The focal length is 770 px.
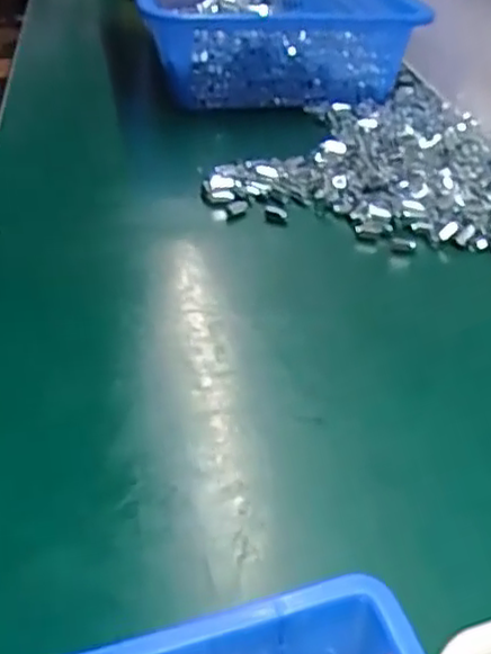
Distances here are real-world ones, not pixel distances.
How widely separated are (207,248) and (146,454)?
0.851 feet

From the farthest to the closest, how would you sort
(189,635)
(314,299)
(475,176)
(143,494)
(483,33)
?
(483,33) → (475,176) → (314,299) → (143,494) → (189,635)

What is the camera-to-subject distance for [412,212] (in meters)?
0.72

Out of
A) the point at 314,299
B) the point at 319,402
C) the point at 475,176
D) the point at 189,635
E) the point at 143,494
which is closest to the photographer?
the point at 189,635

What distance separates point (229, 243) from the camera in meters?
0.71

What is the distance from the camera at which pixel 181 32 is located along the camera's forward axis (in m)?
0.85

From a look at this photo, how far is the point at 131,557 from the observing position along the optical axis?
1.419 feet

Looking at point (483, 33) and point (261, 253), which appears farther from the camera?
point (483, 33)

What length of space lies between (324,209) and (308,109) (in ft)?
0.85

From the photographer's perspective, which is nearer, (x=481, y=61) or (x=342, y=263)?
(x=342, y=263)

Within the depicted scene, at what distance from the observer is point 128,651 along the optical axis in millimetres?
320

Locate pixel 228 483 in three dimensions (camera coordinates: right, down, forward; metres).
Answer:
(-0.010, 0.094, 0.472)

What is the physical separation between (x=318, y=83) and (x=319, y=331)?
0.46 m

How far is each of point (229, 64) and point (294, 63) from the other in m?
0.08

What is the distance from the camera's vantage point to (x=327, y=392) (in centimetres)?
54.2

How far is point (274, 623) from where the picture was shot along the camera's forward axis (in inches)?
13.25

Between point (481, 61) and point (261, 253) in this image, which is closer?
point (261, 253)

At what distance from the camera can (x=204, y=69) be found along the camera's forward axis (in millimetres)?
891

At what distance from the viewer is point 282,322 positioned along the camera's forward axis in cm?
61.0

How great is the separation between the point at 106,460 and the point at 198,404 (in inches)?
2.89

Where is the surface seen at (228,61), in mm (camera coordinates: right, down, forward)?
(-21, -314, 895)

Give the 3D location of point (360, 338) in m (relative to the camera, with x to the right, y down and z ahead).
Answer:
(0.089, 0.008, 0.588)

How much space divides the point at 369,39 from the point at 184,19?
9.01 inches
